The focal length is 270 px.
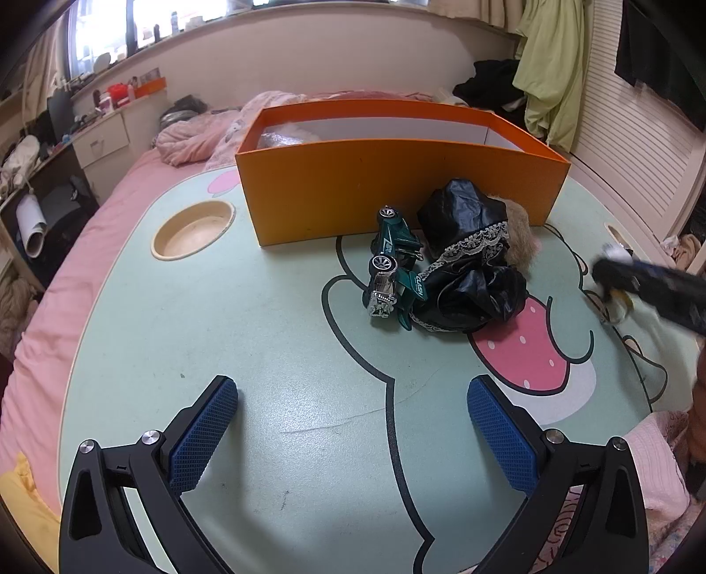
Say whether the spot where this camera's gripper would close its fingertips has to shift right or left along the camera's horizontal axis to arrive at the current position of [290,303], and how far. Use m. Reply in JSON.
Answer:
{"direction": "left", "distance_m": 0.037}

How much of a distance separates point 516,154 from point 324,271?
153 millimetres

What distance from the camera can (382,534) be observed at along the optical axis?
0.079m

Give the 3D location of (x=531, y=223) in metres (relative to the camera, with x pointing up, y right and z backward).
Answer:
(0.068, 0.154, -0.199)

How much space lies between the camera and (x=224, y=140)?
54.0cm

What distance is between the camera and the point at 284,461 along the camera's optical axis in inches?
3.84

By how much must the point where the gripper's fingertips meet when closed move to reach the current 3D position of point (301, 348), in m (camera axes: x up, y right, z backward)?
(0.011, -0.028, -0.002)

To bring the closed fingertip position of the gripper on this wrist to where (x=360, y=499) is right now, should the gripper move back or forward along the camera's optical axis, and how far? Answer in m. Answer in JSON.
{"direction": "back", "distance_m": 0.042}

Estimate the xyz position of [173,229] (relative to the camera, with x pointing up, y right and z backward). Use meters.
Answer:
(0.061, -0.159, -0.191)

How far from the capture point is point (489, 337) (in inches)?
5.26

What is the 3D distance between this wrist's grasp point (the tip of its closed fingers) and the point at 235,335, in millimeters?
66

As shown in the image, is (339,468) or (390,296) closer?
(339,468)

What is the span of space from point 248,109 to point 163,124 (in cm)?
82.7

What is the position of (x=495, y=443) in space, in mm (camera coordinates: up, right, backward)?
(-52, 50, -80)

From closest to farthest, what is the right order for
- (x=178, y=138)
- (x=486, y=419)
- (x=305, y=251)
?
1. (x=486, y=419)
2. (x=305, y=251)
3. (x=178, y=138)

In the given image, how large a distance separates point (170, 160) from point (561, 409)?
41.51 inches

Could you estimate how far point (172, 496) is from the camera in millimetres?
41

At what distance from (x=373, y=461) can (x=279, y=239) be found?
143 mm

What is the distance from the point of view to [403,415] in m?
0.112

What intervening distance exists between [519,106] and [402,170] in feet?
4.219

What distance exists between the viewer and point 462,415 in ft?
0.362

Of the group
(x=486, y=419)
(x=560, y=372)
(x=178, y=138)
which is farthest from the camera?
(x=178, y=138)

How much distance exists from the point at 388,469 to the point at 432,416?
0.101 feet

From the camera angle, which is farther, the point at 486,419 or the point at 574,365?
the point at 574,365

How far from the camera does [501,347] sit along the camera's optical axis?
13.0cm

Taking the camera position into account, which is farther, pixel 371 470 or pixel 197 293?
pixel 197 293

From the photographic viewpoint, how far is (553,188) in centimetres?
17.0
